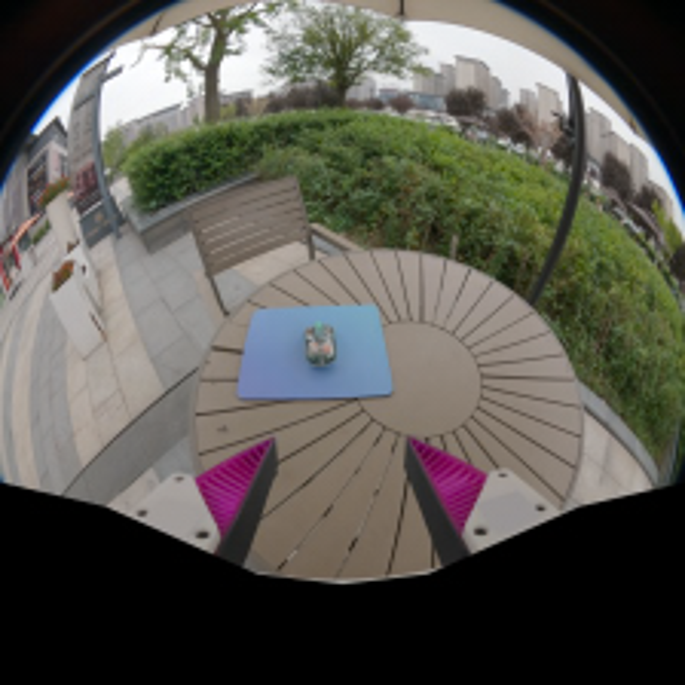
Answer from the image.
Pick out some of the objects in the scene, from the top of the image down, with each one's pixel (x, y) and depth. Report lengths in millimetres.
brown wooden chair: [252, 218]; 934 mm
blue mat: [273, 368]; 459 mm

